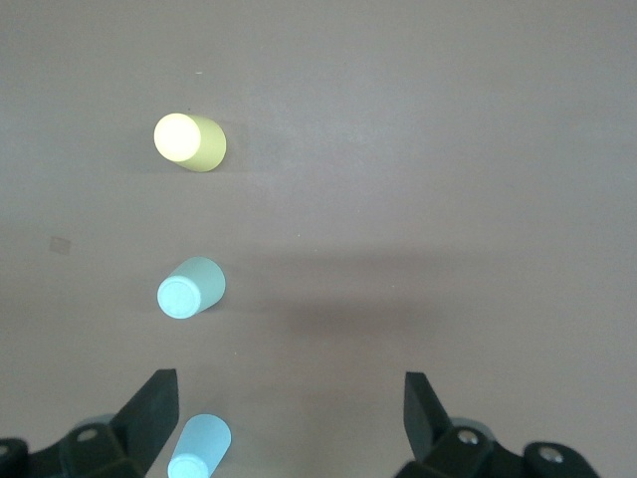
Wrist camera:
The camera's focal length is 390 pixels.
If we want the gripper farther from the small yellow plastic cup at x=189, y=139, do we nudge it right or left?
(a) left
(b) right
(b) right

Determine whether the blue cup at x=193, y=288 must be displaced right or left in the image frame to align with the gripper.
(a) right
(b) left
(a) right

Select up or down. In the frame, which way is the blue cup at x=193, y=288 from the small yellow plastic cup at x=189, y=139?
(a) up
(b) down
(b) down

